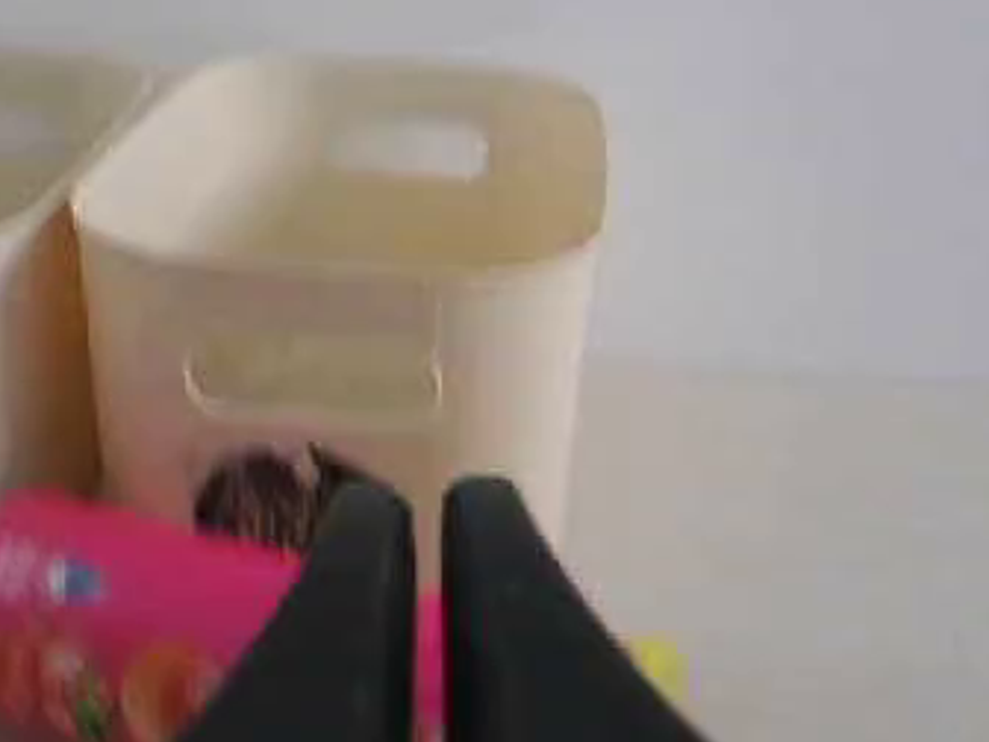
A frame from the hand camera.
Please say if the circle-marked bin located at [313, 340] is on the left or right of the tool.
Left
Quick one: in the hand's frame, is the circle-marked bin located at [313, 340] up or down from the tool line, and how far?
121 mm down
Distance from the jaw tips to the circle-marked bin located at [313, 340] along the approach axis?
289 mm
